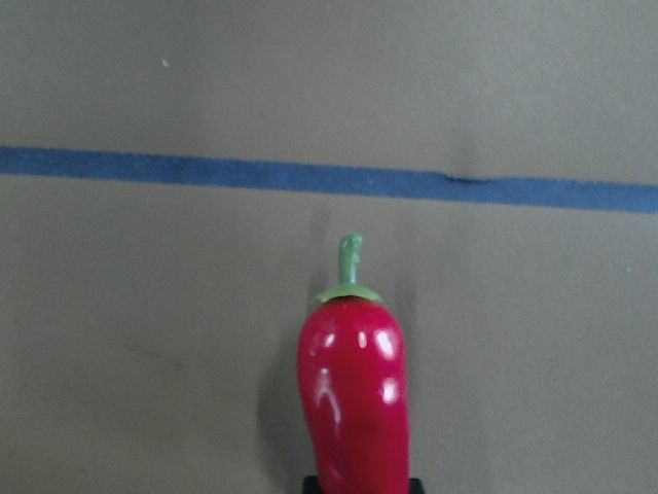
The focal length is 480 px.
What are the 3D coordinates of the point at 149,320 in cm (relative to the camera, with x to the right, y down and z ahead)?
(-6.3, 2.5, 16.7)

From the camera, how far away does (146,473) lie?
0.542ft

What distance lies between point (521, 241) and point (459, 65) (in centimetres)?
6.8

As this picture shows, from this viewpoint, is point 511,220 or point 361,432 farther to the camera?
point 511,220

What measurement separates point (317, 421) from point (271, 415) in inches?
1.15

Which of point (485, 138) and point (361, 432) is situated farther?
point (485, 138)

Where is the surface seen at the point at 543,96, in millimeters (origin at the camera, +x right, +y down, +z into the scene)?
(78, -56, 174)

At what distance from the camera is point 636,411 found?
0.169m

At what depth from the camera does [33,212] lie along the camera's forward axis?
168mm

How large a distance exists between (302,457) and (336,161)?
0.343 ft

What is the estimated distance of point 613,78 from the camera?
17.4 cm

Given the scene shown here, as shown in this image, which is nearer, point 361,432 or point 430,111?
point 361,432

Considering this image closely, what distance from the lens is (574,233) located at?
17.1 centimetres

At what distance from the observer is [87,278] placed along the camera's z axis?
0.168 m

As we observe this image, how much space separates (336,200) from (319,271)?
0.086 feet

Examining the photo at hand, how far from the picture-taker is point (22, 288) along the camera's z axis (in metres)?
0.167

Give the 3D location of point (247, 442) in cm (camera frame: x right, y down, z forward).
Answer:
(-2.9, 6.7, 16.6)

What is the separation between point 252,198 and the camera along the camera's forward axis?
17.0 centimetres

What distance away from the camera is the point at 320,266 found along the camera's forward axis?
170 millimetres

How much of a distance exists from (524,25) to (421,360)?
0.128 metres

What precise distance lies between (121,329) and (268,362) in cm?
5.3
